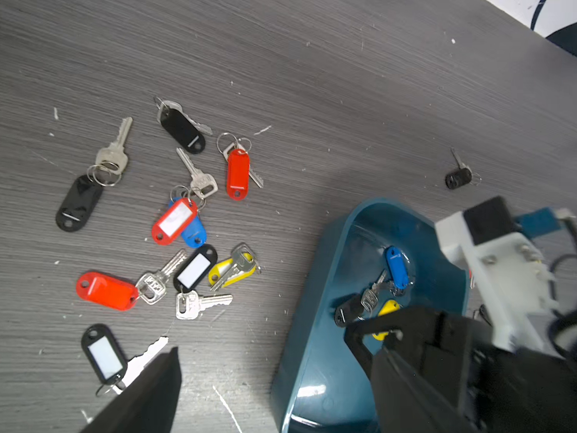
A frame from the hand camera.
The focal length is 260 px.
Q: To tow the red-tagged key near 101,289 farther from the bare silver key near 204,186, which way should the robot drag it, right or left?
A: Left.
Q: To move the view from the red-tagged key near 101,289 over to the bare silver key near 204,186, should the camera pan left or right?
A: Right.
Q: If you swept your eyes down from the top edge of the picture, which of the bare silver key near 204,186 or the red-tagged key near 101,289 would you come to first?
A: The bare silver key.
